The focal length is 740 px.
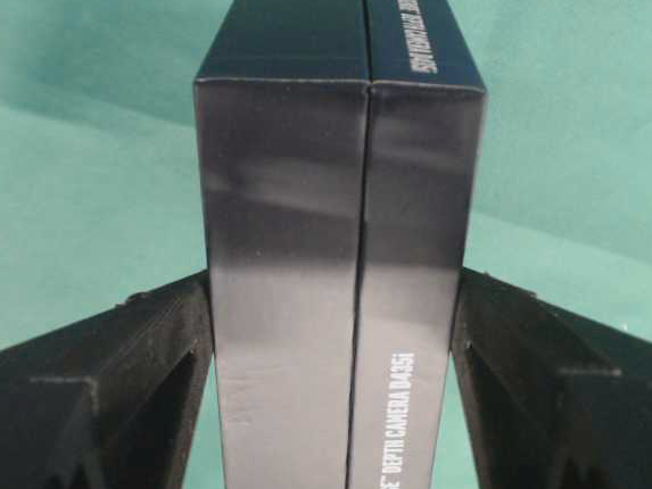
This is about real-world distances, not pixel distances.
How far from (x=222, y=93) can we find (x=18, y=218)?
226 millimetres

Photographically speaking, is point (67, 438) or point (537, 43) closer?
point (67, 438)

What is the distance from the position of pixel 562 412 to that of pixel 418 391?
6.2cm

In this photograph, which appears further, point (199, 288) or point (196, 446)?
point (196, 446)

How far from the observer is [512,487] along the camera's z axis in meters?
0.12

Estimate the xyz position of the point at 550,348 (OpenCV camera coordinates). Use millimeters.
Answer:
(32, 15, 105)

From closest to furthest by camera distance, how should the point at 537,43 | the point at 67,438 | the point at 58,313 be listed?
the point at 67,438 → the point at 537,43 → the point at 58,313

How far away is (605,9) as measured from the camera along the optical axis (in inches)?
10.66

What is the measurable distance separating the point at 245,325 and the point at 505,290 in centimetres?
5.1

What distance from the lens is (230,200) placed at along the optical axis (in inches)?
5.18

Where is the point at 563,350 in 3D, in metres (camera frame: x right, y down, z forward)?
(0.033, 0.015, 0.103)

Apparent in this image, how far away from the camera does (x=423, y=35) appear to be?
0.457ft

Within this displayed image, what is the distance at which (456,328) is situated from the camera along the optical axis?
0.15 meters

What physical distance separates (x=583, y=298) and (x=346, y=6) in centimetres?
19.7

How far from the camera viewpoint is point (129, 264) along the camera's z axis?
1.033 feet

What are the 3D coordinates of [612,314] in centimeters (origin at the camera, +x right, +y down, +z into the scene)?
(12.0, 2.9, 30.7)

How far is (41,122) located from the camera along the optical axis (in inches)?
11.80

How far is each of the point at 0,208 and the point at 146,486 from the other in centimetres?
22.9

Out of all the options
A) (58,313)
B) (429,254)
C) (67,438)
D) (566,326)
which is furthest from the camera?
(58,313)

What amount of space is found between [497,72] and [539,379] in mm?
197

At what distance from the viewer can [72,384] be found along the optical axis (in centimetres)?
9.4

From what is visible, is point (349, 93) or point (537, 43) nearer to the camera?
point (349, 93)

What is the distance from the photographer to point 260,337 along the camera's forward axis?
149 mm
